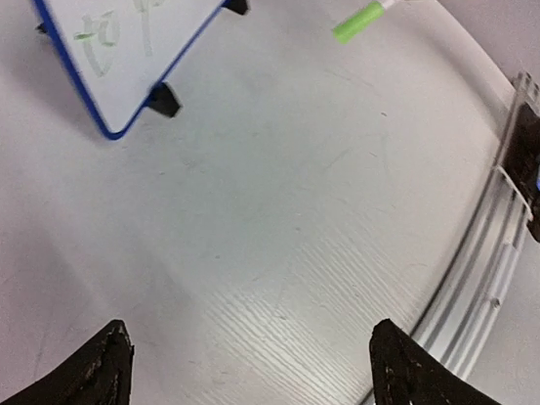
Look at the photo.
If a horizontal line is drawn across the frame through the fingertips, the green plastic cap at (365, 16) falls above it.
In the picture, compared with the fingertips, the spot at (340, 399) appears lower.
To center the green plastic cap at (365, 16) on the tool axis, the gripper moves 7.8 cm to the right and 9.4 cm up.
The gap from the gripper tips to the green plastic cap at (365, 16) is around 21.2 cm.
